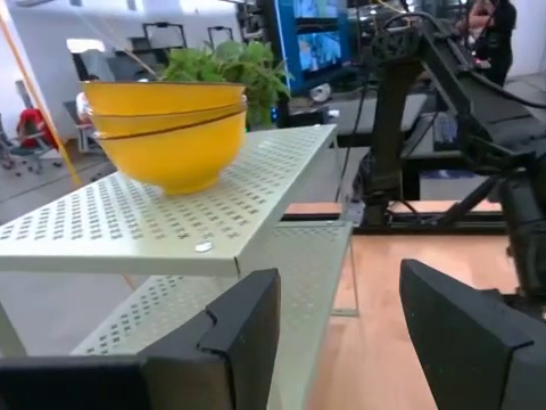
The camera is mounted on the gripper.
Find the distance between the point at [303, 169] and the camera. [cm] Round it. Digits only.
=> 32
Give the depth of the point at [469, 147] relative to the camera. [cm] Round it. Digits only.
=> 38
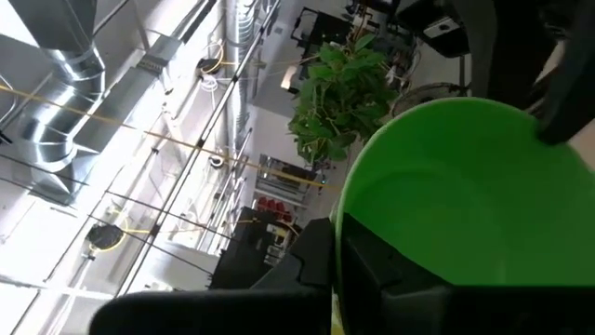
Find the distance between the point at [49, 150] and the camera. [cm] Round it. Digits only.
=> 229
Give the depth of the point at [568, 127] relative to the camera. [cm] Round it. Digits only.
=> 11
